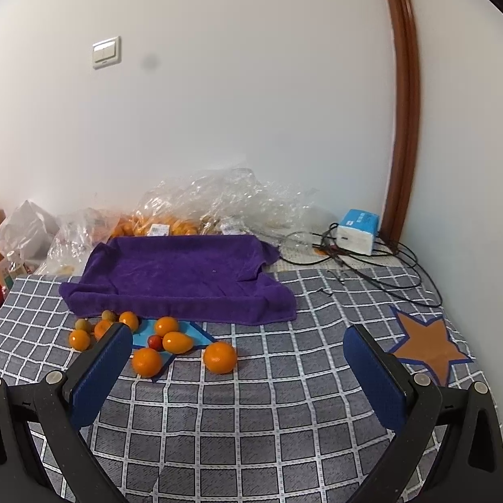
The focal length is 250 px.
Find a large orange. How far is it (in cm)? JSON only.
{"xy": [220, 356], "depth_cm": 28.0}
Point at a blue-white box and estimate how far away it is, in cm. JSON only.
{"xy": [357, 231], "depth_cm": 51.0}
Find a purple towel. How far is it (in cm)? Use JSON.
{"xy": [191, 278], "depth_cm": 45.2}
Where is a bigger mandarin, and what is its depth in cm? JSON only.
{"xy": [147, 363], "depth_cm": 27.0}
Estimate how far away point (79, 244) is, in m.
0.505
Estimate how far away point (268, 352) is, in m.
0.315
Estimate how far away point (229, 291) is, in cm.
41.8
